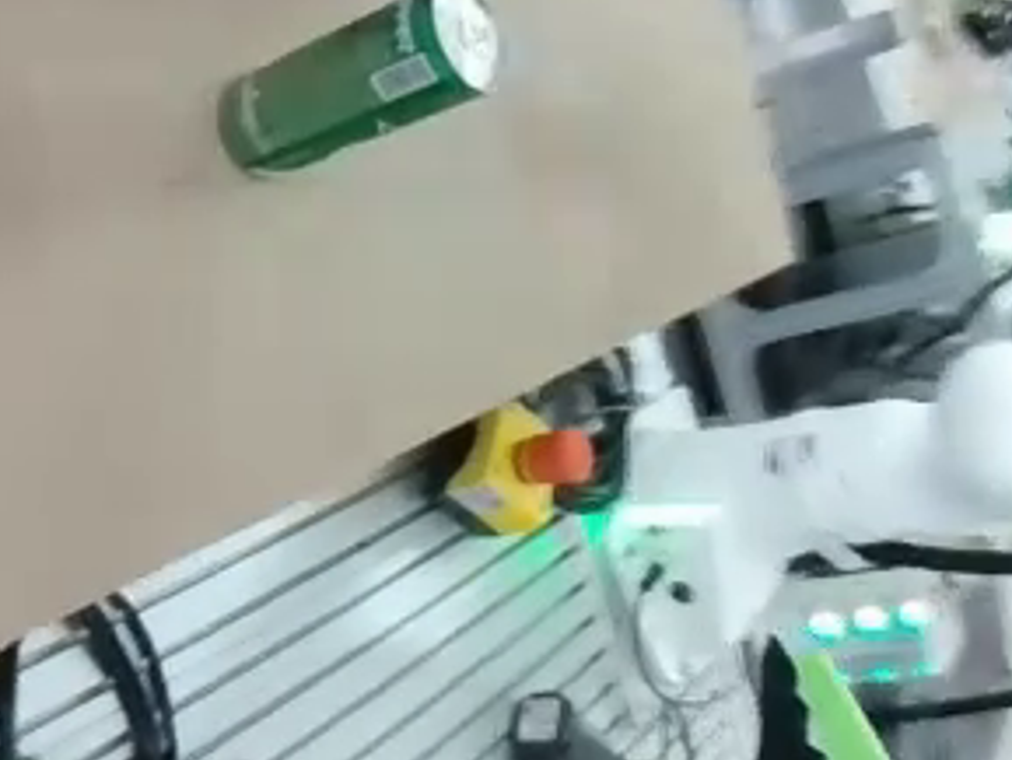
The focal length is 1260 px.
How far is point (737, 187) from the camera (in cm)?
104.1
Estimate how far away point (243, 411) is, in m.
0.557
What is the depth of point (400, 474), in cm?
81.8
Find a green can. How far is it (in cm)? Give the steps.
Position in the image: (418, 57)
Opposite edges: (334, 31), (384, 131)
Span in pixels = sqrt((384 - 334)^2 + (131 - 31)^2) = 112 px
True span: about 4.7 cm
Depth = focal length * true span / span in pixels = 1260 * 4.7 / 112 = 52.9 cm
